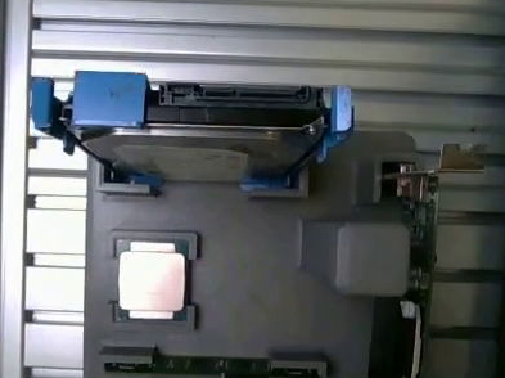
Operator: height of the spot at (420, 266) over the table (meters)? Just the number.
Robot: 0.077
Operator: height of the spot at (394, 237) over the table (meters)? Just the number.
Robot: 0.146
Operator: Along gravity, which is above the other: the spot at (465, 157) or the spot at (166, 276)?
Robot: spot at (465, 157)
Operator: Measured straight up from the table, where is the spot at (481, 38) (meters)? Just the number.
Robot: 0.000
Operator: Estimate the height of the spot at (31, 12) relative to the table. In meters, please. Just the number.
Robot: 0.000
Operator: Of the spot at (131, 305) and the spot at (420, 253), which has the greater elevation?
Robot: spot at (420, 253)
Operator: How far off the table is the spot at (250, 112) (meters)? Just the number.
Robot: 0.157
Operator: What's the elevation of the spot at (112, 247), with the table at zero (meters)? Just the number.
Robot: 0.019
